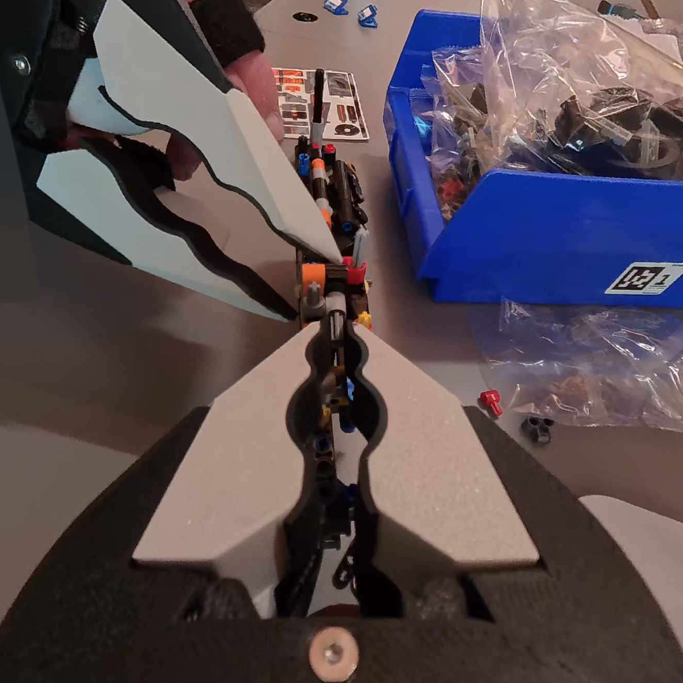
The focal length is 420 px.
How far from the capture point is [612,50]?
231 mm

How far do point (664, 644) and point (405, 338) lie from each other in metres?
0.219

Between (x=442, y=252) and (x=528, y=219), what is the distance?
4.6 centimetres

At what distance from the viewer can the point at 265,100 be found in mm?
175

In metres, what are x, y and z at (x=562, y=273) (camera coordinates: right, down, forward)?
(0.139, -0.042, 0.266)

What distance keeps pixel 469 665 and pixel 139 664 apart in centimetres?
3.8

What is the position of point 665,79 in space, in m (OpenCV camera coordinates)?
(0.168, -0.135, 0.226)

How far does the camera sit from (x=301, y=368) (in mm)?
106

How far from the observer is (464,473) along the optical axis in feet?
0.253

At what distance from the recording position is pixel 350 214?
0.594ft

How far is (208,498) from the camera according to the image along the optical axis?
0.233 ft

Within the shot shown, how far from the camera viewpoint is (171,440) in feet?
0.274

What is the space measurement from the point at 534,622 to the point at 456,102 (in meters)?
0.336

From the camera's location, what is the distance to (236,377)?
9.36 inches

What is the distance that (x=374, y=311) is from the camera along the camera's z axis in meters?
0.278

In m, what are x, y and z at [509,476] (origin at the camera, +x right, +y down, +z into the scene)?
(0.032, 0.026, 0.077)
